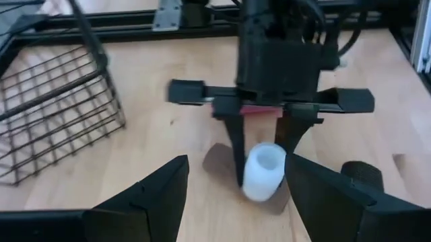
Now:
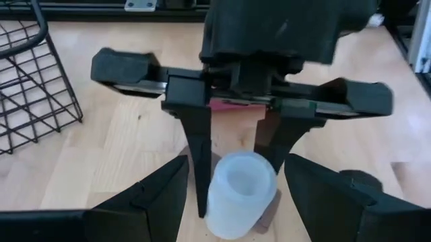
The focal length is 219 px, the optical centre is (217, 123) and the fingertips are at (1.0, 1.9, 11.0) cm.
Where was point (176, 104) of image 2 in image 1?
[222, 114]
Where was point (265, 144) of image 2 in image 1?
[282, 136]
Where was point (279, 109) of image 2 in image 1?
[291, 111]
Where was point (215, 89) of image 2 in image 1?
[245, 100]
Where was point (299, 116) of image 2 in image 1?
[304, 117]
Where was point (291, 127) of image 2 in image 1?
[299, 125]
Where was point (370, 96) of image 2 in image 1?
[355, 102]
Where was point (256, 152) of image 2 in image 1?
[276, 142]
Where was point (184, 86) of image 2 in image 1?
[226, 101]
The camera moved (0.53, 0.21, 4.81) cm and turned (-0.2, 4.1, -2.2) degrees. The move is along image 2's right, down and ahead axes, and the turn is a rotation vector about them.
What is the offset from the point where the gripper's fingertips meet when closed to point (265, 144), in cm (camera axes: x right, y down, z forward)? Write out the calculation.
Match in image 1: (282, 136)
Lens distortion: small
Without the rotation = (282, 136) rotated by (0.2, -4.1, 2.2) degrees = (265, 137)
Parallax in y = 137 - 144 = -7 px, too small to triangulate
Depth ≈ 14.7 cm
Right of the camera = (x - centre x) · depth / focal length = (265 - 217) · 14.7 / 219 = 3.2 cm
Down from the camera = (y - centre y) · depth / focal length = (144 - 123) · 14.7 / 219 = 1.4 cm
From the fingertips = (right, down, depth) - fingertips = (3.2, 1.4, 14.7) - (1.0, 1.9, 11.0) = (2.2, -0.5, 3.7) cm
Between the fingers? no
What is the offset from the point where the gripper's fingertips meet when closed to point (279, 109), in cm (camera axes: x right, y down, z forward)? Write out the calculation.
Match in image 1: (291, 111)
Lens distortion: small
Without the rotation = (291, 111) rotated by (0.2, -4.1, 2.2) degrees = (274, 113)
Parallax in x = 274 - 279 = -5 px, too small to triangulate
Depth ≈ 13.1 cm
Right of the camera = (x - centre x) · depth / focal length = (279 - 217) · 13.1 / 219 = 3.7 cm
Down from the camera = (y - centre y) · depth / focal length = (109 - 123) · 13.1 / 219 = -0.8 cm
From the fingertips = (right, down, depth) - fingertips = (3.7, -0.8, 13.1) - (1.0, 1.9, 11.0) = (2.7, -2.7, 2.1) cm
Between the fingers? no
